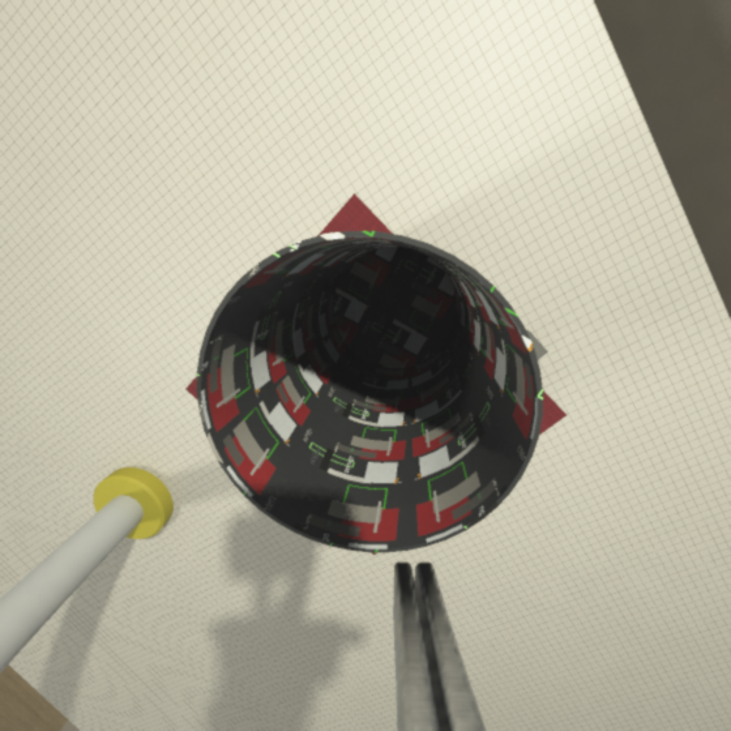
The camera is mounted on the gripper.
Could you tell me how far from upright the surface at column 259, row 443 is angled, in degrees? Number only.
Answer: 2
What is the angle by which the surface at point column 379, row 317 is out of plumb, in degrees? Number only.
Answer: 90
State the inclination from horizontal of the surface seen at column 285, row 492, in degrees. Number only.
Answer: 88
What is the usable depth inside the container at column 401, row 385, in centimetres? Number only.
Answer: 22.3
